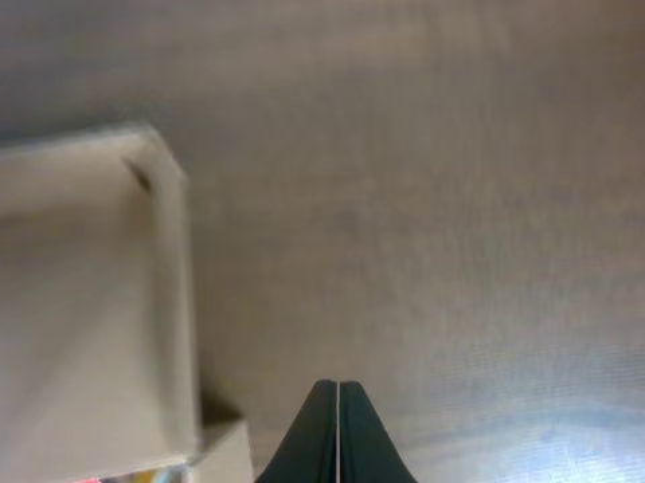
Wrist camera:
1. Give the depth of point (210, 436) relative to the camera.
Approximately 27.2 cm.
2. Give the depth of point (554, 215) relative to the camera.
Approximately 29.3 cm.
3. Give the depth of point (255, 32) relative to the camera.
Approximately 33.3 cm.
4. Give the depth of point (246, 42) relative to the camera.
Approximately 33.1 cm.
